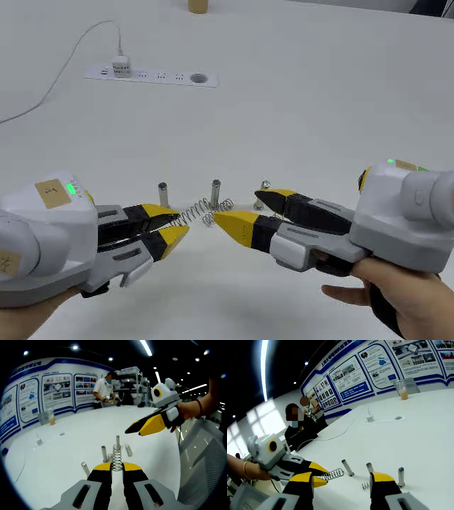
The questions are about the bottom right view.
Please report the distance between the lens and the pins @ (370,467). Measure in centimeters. 17.9 cm, roughly.
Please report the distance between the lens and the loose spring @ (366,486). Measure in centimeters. 18.5 cm, roughly.
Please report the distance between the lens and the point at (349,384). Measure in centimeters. 254.5 cm, roughly.
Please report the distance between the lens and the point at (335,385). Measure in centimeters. 291.7 cm, roughly.
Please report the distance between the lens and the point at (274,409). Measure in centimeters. 387.5 cm, roughly.
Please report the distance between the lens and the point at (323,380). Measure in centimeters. 310.7 cm, roughly.
